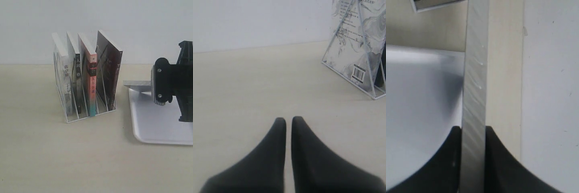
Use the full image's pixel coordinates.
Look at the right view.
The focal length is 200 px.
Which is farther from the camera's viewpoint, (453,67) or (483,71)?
(453,67)

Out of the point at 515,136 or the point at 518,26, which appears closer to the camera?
the point at 518,26

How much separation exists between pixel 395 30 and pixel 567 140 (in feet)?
1.24

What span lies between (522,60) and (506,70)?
0.228 feet

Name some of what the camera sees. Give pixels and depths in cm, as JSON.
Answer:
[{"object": "tray", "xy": [393, 104], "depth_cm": 23.3}]

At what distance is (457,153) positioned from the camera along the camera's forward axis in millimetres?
88

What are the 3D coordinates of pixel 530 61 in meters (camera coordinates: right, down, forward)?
(0.109, -0.079, 0.450)

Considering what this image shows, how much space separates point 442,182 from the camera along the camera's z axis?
0.06 meters

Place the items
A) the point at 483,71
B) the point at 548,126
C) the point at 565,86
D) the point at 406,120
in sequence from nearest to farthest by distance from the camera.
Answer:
1. the point at 483,71
2. the point at 406,120
3. the point at 565,86
4. the point at 548,126

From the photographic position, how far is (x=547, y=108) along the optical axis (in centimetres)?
44.2

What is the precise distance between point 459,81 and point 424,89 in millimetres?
66

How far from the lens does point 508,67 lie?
0.42 meters

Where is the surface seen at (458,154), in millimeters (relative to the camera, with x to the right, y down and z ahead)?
(-11, 26, 91)

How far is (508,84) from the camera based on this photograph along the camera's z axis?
42.9cm

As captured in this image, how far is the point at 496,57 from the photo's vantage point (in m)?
0.39

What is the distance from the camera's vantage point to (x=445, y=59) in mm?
280

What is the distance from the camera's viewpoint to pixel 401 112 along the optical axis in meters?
0.24

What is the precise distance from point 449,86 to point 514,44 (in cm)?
20.6
